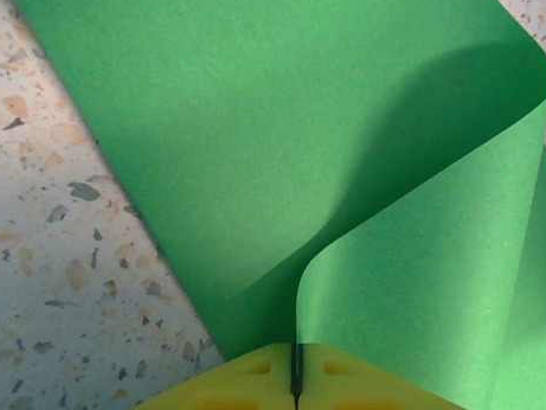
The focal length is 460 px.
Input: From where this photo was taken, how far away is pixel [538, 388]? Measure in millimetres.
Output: That's 118 millimetres.
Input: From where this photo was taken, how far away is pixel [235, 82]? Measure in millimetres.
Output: That's 92 millimetres.
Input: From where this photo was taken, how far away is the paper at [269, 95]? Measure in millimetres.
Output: That's 95 millimetres.
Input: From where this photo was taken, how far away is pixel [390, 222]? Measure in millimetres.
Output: That's 98 millimetres.
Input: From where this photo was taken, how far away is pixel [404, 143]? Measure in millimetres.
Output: That's 105 millimetres.
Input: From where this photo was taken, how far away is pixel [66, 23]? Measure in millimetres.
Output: That's 83 millimetres.
